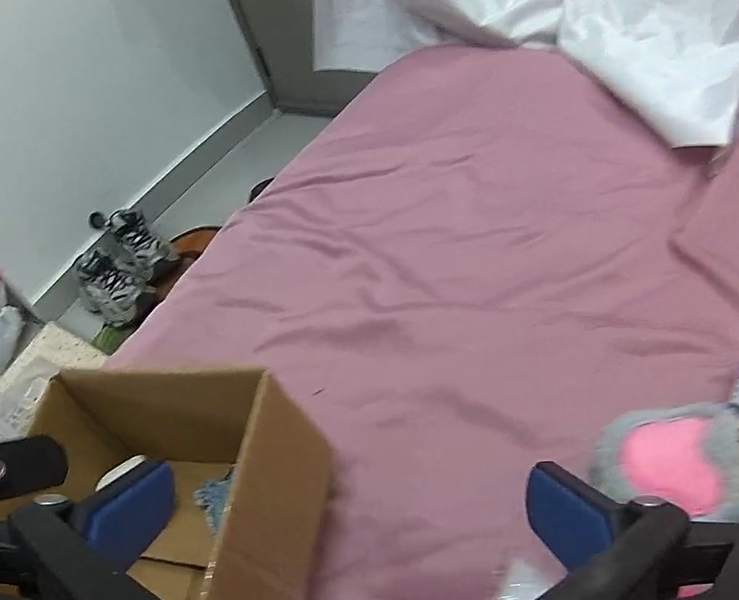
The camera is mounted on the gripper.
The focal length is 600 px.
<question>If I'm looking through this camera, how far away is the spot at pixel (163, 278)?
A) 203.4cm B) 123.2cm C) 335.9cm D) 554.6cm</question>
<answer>B</answer>
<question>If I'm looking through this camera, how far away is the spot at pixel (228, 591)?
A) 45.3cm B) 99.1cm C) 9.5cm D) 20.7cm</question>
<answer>D</answer>
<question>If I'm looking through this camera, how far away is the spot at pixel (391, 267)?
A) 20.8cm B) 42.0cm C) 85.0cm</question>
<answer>B</answer>
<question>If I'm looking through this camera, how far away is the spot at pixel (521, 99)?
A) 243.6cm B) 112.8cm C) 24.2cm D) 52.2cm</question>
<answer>D</answer>
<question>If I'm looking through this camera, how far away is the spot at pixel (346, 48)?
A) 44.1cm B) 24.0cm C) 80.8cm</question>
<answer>C</answer>
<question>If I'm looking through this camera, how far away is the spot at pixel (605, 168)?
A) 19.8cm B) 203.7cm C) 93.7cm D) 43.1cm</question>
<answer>D</answer>
